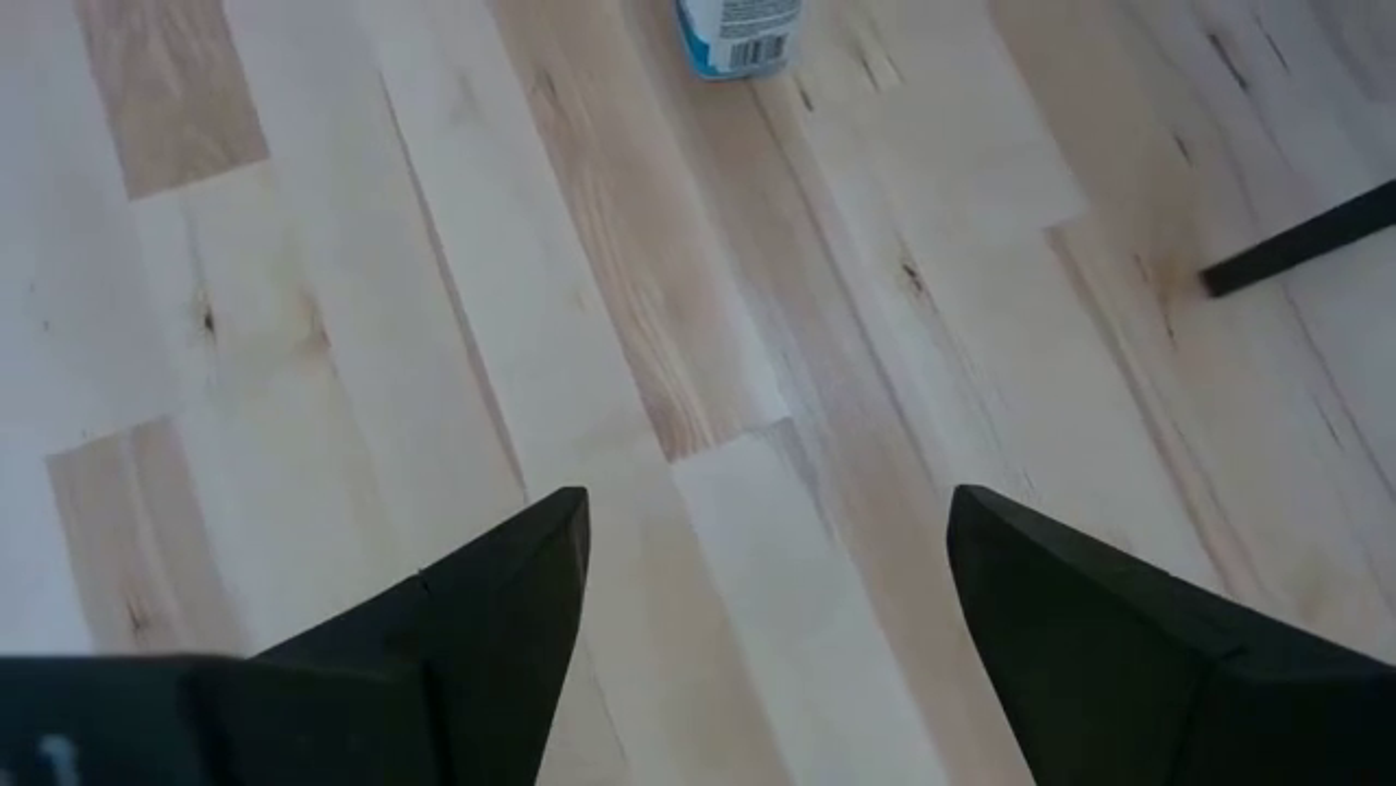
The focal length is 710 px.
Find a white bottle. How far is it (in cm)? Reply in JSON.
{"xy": [753, 36], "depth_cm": 23.5}
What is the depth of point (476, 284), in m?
0.236
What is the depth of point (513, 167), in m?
0.245
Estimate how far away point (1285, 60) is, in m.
0.272
